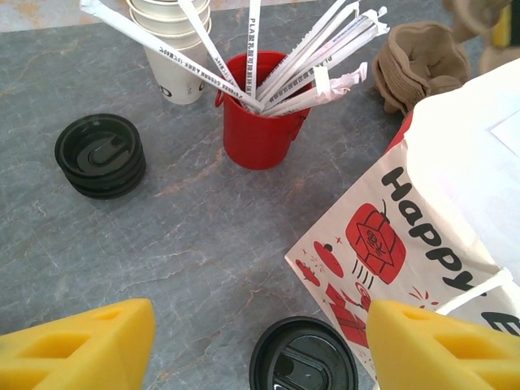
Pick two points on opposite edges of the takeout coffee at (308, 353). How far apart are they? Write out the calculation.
Actual size: about 8.0 cm
Edge pixels: (252, 353), (351, 353)
Size in pixels = 351 - 252 = 99 px
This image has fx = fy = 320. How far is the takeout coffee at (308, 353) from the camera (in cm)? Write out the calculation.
Distance from the camera = focal length * actual size / size in pixels = 320 * 8.0 / 99 = 25.9 cm
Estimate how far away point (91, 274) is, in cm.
35.4
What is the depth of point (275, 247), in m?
0.389
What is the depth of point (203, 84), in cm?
44.5
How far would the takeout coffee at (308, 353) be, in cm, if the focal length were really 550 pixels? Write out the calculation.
Distance from the camera = focal length * actual size / size in pixels = 550 * 8.0 / 99 = 44.4 cm
